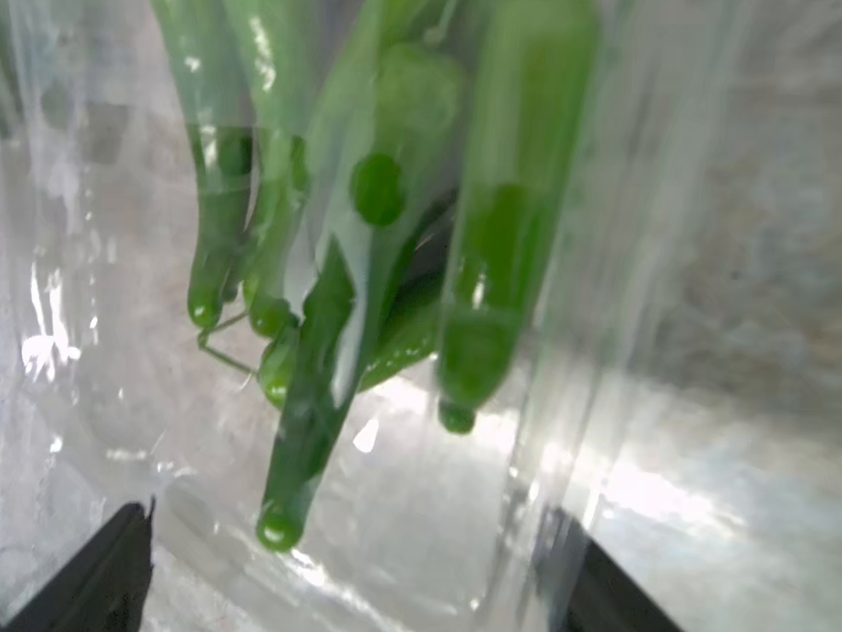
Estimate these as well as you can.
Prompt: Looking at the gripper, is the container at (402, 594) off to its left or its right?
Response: right

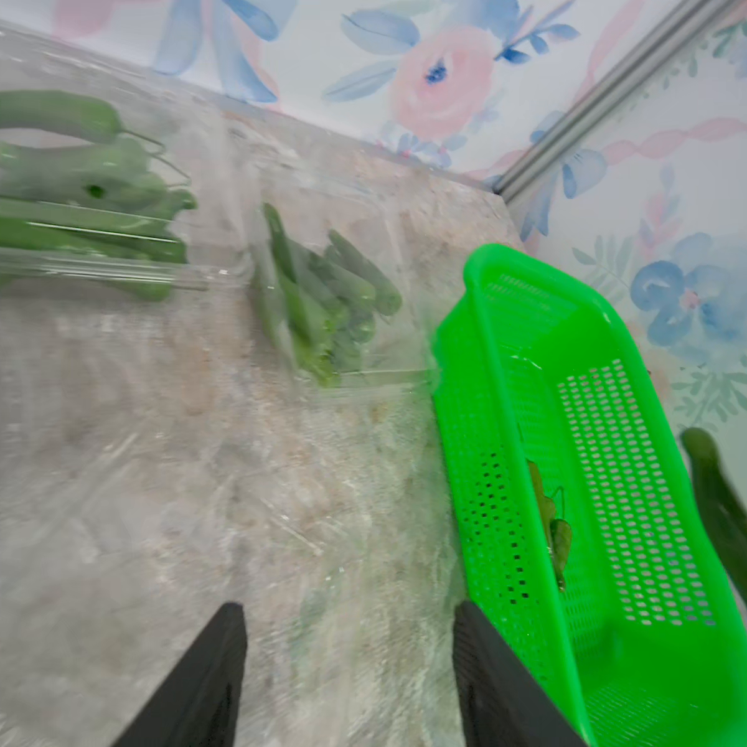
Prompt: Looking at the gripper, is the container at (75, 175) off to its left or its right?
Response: left

